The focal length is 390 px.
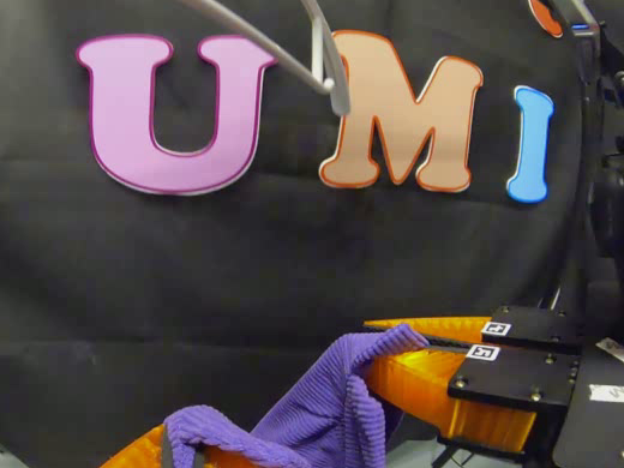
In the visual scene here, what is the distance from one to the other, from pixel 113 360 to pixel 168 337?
0.353 ft

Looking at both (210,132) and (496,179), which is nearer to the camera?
(210,132)

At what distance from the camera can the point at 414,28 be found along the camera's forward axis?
58.8 centimetres

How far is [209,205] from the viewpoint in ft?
1.75

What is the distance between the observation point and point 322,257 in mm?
614

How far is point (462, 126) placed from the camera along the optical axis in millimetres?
649

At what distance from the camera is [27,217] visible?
17.33 inches

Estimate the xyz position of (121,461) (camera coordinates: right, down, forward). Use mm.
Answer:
(-55, 85, 92)

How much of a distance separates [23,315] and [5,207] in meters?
0.20

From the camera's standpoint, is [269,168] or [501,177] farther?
[501,177]

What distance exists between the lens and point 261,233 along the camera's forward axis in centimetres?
57.0

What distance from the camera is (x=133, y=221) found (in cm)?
50.1

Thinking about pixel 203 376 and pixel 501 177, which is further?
pixel 501 177

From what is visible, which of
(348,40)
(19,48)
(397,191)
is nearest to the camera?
(19,48)

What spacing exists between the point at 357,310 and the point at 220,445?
0.57 meters

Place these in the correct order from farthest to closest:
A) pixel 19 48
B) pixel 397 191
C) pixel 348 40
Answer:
pixel 397 191, pixel 348 40, pixel 19 48

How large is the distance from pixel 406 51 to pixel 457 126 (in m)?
0.17

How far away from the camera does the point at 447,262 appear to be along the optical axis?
709 mm

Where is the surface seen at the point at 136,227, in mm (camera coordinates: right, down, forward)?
(-249, -13, 504)

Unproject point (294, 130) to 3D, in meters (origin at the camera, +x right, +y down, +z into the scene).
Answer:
(-0.019, -0.175, 0.557)

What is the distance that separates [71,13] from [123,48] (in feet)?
0.36

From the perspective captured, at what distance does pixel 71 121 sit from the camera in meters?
0.44

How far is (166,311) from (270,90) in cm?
41.5
